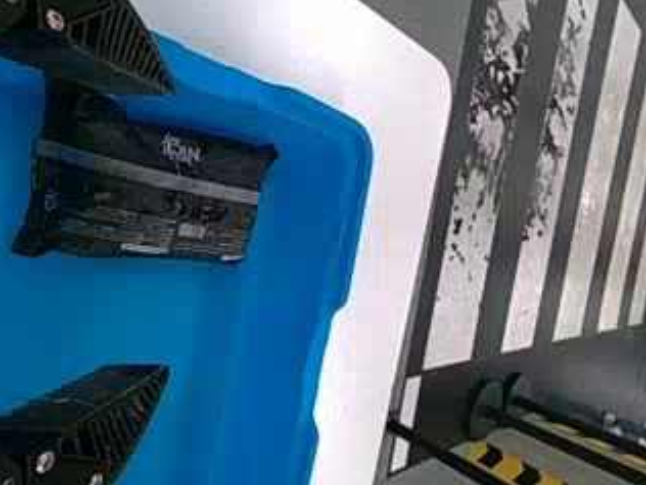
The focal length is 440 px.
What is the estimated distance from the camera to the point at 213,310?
1.028ft

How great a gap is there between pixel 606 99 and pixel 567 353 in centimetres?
174.8

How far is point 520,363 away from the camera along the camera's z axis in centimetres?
256.8

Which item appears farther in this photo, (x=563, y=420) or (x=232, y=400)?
(x=563, y=420)

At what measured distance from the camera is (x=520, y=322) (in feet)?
8.131

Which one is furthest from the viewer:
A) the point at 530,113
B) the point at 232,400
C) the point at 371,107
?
the point at 530,113

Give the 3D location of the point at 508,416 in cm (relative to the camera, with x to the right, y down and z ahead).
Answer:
(92.6, 87.1, 219.0)

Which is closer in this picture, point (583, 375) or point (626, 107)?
point (626, 107)

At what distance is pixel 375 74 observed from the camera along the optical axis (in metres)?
0.380

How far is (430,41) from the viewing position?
1.571 metres

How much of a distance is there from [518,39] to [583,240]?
159.8cm

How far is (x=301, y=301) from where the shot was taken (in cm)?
29.7

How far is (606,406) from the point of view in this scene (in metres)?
3.972

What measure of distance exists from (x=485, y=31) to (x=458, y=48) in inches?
8.24

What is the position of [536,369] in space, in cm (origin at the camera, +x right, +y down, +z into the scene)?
(134.9, 80.2, 275.9)

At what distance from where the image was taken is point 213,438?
1.069ft

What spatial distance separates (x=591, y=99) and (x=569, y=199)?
63.5cm

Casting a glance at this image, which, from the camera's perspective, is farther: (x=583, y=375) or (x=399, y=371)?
(x=583, y=375)

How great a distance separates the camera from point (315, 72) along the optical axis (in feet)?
1.110

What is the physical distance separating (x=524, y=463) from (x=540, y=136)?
1.657m

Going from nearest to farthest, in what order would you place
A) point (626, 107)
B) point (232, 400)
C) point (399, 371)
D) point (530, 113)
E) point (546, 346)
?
1. point (232, 400)
2. point (399, 371)
3. point (530, 113)
4. point (546, 346)
5. point (626, 107)

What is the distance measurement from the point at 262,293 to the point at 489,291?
2057 mm

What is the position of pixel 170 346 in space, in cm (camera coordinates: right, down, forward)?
(-10.1, 6.9, 29.6)
